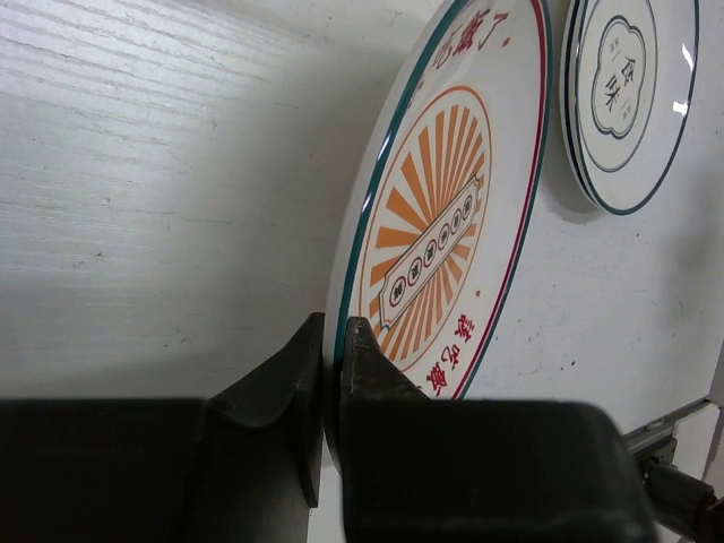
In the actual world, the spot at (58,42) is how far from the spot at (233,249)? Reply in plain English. That's roughly 7.7 cm.
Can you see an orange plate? yes
